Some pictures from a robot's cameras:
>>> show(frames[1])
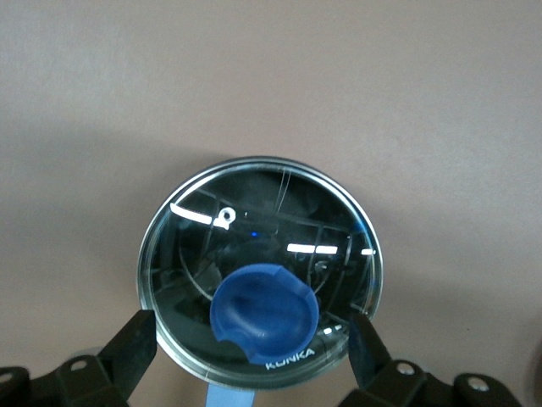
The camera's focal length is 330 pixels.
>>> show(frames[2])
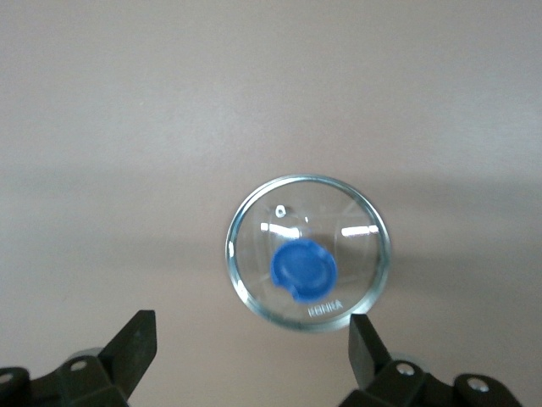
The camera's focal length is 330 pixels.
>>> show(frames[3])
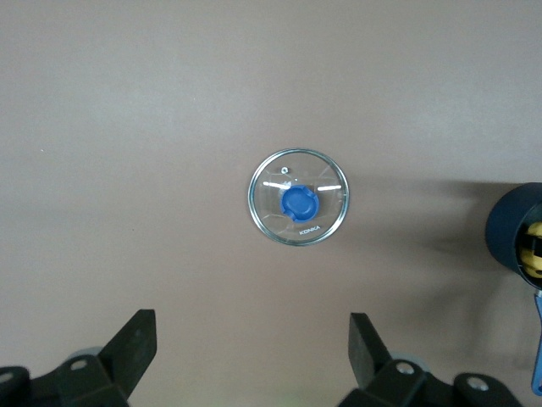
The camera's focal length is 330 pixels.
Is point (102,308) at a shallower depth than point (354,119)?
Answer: No.
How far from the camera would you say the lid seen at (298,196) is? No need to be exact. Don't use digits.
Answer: Fifty-two centimetres.
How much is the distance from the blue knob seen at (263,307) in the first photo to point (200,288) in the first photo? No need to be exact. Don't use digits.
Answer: Eight centimetres.
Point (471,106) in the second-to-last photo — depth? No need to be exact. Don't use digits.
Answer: Thirty-one centimetres.
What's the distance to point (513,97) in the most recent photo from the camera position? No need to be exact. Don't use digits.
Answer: Fifty-three centimetres.
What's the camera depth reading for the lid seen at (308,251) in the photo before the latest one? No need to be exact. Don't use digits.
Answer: Thirty centimetres.
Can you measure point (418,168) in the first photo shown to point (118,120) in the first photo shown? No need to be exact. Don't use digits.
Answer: Twenty-eight centimetres.
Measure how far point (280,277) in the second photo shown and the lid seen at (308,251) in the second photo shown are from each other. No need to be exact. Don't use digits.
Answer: Four centimetres.
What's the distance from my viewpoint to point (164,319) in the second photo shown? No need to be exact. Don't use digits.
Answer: Thirty-nine centimetres.
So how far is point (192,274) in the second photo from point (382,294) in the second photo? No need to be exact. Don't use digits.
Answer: Twenty-one centimetres.
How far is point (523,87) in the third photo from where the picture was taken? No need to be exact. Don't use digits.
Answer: Fifty-three centimetres.
